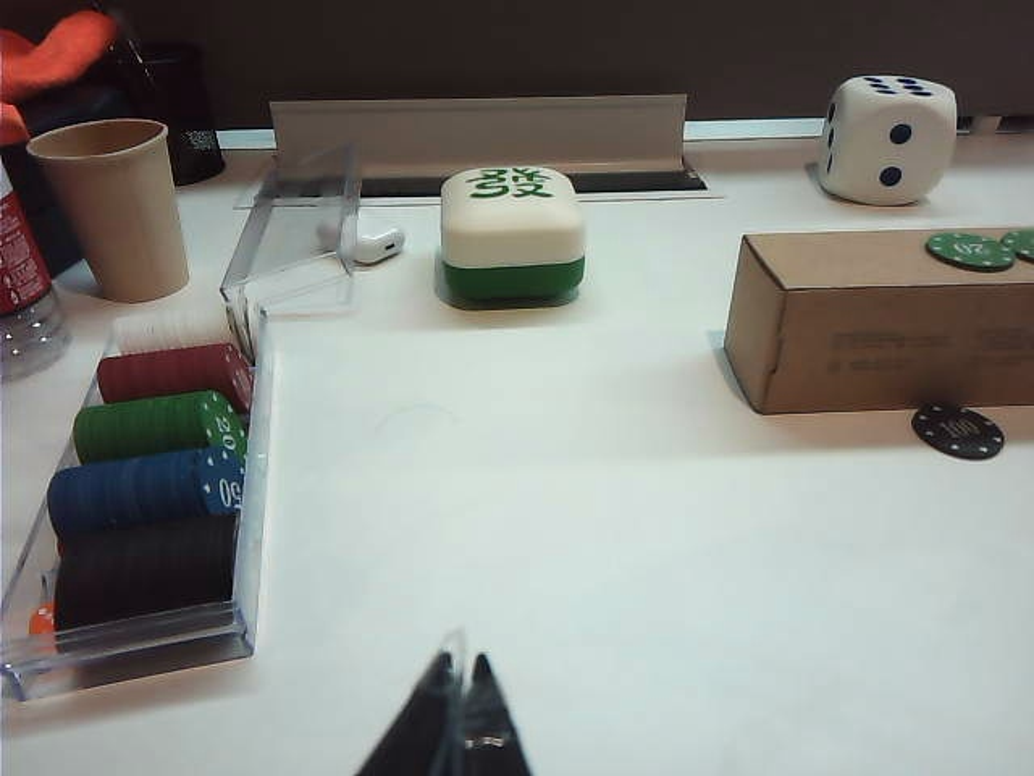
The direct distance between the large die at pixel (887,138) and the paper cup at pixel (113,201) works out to 21 inches.
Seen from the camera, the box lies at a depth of 13 inches.
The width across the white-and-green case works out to 3 inches.
